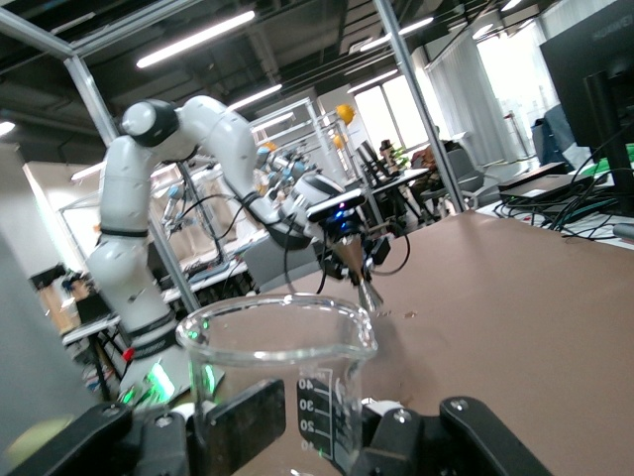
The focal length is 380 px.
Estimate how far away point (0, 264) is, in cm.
150.6
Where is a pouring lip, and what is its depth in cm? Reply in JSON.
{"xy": [199, 351], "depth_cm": 9.6}
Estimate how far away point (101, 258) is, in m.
0.815
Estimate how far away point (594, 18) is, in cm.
85.6
